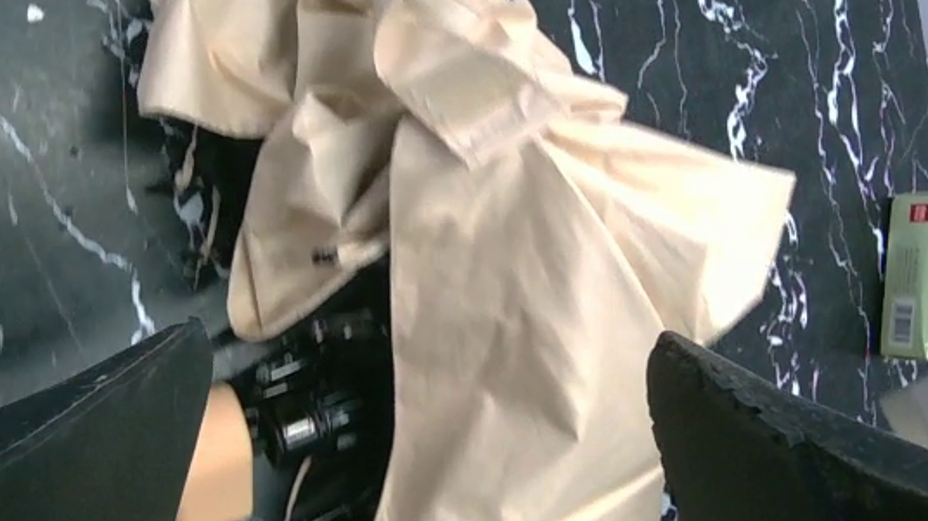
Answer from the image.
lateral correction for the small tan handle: 6.3 centimeters to the left.
